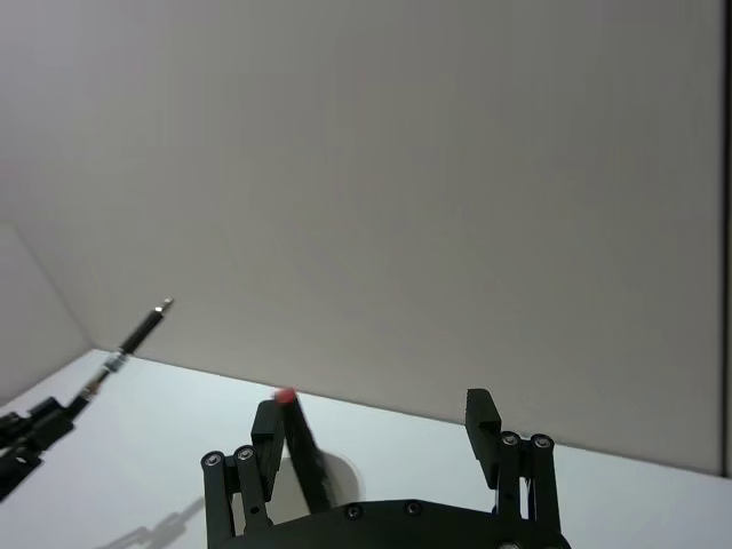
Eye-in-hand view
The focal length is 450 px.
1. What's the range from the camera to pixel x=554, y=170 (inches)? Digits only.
9.7
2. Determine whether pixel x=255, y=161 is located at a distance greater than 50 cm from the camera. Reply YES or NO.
NO.
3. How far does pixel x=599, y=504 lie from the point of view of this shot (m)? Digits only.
0.309
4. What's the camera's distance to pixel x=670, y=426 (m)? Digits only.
0.290
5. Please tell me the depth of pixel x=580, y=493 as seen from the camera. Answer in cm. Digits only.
32.0
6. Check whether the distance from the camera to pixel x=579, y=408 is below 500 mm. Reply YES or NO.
YES.
